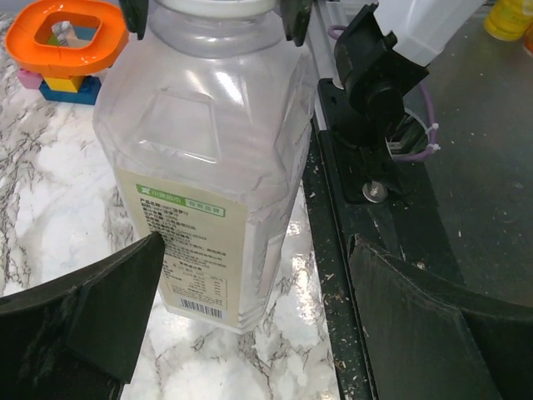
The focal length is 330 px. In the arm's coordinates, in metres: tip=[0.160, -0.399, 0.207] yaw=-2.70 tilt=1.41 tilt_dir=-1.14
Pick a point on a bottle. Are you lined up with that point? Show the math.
Bottle: at (206, 102)
Spot straight below the gripper: (254, 245)
Gap right in the image ≈ -0.017 m
Gap up in the image ≈ 0.018 m
Image right, in the arm's axes = (cos(yaw), sin(yaw)) = (cos(-2.70), sin(-2.70)) = (-0.904, -0.427)
Image up, in the arm's axes = (-sin(yaw), cos(yaw)) = (0.427, -0.904)
Move = gap right × image right + gap up × image up = -0.017 × (-0.904, -0.427) + 0.018 × (0.427, -0.904) = (0.023, -0.009) m
New position = tip + move = (0.160, -0.399) + (0.023, -0.009) = (0.183, -0.408) m
Distance to move = √(0.023² + (-0.009)²) = 0.025 m
Lined up (within 0.02 m)? 0.025 ≥ 0.02, so no
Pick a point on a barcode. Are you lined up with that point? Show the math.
Barcode: at (189, 304)
Spot straight below the gripper: (254, 245)
Gap right in the image ≈ -0.036 m
Gap up in the image ≈ -0.013 m
Image right, in the arm's axes = (cos(yaw), sin(yaw)) = (cos(-2.70), sin(-2.70)) = (-0.904, -0.427)
Image up, in the arm's axes = (-sin(yaw), cos(yaw)) = (0.427, -0.904)
Move = gap right × image right + gap up × image up = -0.036 × (-0.904, -0.427) + (-0.013) × (0.427, -0.904) = (0.027, 0.027) m
New position = tip + move = (0.160, -0.399) + (0.027, 0.027) = (0.187, -0.372) m
Distance to move = √(0.027² + 0.027²) = 0.038 m
Lined up (within 0.02 m)? 0.038 ≥ 0.02, so no
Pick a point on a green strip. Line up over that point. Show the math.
Green strip: at (184, 202)
Spot straight below the gripper: (254, 245)
Gap right in the image ≈ -0.026 m
Gap up in the image ≈ 0.003 m
Image right, in the arm's axes = (cos(yaw), sin(yaw)) = (cos(-2.70), sin(-2.70)) = (-0.904, -0.427)
Image up, in the arm's axes = (-sin(yaw), cos(yaw)) = (0.427, -0.904)
Move = gap right × image right + gap up × image up = -0.026 × (-0.904, -0.427) + 0.003 × (0.427, -0.904) = (0.025, 0.008) m
New position = tip + move = (0.160, -0.399) + (0.025, 0.008) = (0.185, -0.391) m
Distance to move = √(0.025² + 0.008²) = 0.026 m
Lined up already (within 0.02 m)? 0.026 ≥ 0.02, so no
